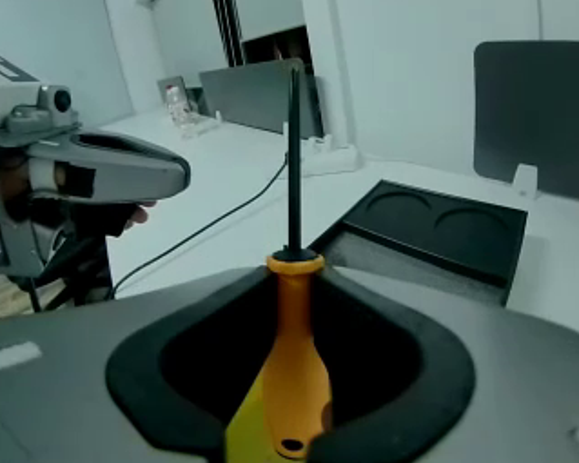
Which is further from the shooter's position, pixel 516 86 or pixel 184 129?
pixel 184 129

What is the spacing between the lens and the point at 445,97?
0.481 metres

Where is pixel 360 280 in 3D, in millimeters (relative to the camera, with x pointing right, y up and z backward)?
(26, -19, -104)

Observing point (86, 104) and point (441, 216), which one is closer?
point (441, 216)

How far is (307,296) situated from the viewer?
0.387ft

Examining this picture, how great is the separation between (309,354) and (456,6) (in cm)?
59.3

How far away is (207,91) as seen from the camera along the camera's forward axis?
1.182 meters

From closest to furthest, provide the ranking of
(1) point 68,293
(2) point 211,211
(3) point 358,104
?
(2) point 211,211 < (3) point 358,104 < (1) point 68,293

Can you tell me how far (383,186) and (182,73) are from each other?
2118 mm

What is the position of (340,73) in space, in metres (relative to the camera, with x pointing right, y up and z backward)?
(0.137, 0.406, -0.625)

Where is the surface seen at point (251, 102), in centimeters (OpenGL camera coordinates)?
(-14.5, 46.4, -92.0)

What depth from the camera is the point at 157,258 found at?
479 mm

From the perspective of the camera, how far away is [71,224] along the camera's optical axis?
7.79 inches

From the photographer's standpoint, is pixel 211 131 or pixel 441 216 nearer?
pixel 441 216

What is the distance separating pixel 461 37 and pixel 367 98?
0.290 m

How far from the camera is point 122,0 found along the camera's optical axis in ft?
5.286

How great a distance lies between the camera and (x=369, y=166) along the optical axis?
596mm

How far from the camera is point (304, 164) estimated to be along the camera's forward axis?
2.022 ft

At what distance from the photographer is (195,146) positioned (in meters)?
0.980

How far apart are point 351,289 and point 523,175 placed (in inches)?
18.16

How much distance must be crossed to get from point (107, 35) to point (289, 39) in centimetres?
200.7

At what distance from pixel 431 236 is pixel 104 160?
0.309 m

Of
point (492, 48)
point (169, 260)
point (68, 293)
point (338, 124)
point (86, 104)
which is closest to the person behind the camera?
point (492, 48)
